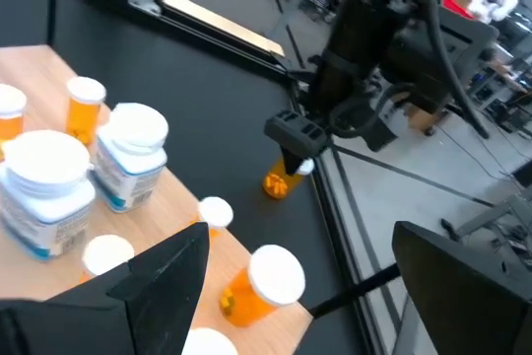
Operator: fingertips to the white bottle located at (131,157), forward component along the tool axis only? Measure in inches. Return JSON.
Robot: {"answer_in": 5.0}
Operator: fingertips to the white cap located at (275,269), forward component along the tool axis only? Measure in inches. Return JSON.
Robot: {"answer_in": 3.9}
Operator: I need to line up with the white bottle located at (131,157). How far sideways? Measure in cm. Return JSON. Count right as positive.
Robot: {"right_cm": -11.2}
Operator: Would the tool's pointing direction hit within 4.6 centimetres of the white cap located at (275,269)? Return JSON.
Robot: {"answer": false}
